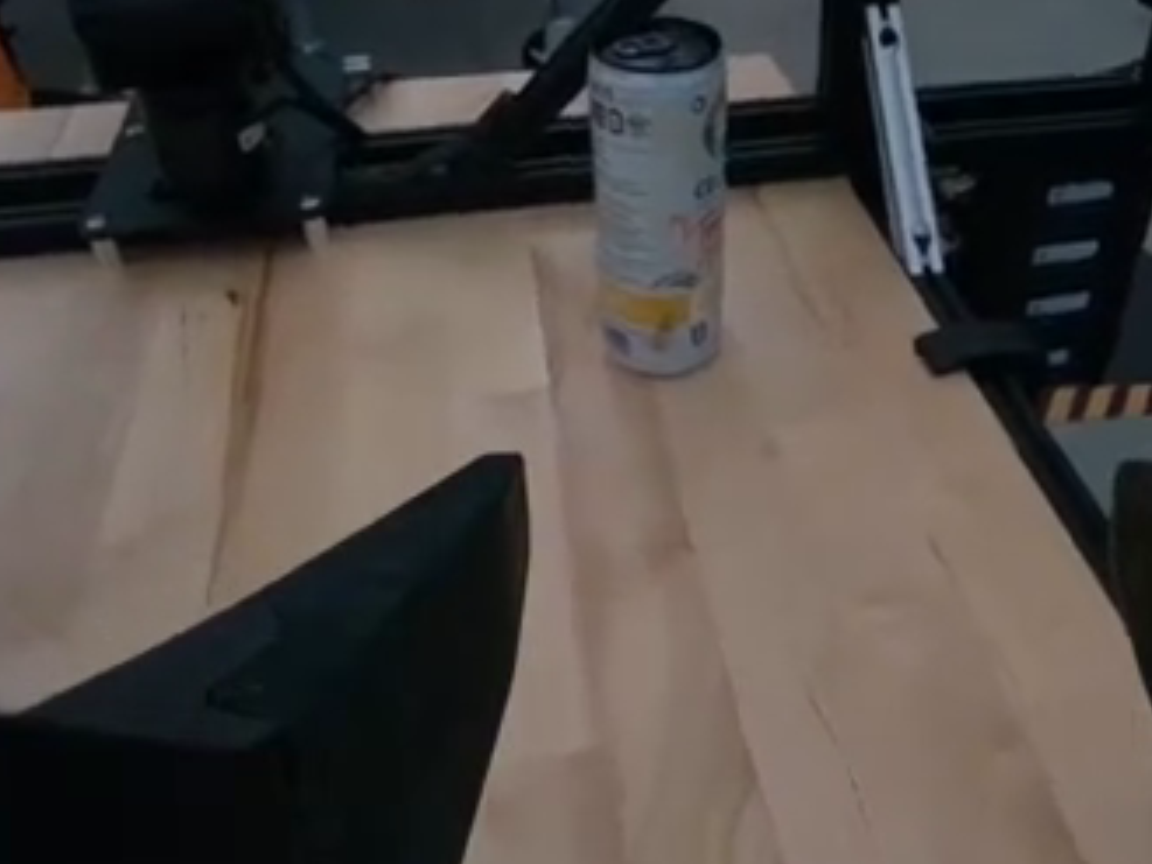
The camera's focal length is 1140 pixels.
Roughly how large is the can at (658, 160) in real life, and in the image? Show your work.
True span: about 16.0 cm
Endpoints: (658, 19), (658, 376)
Apparent span = 376 - 19 = 357 px
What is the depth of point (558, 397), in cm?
52.7
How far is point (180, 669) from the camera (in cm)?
6.3
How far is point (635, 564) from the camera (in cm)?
44.7
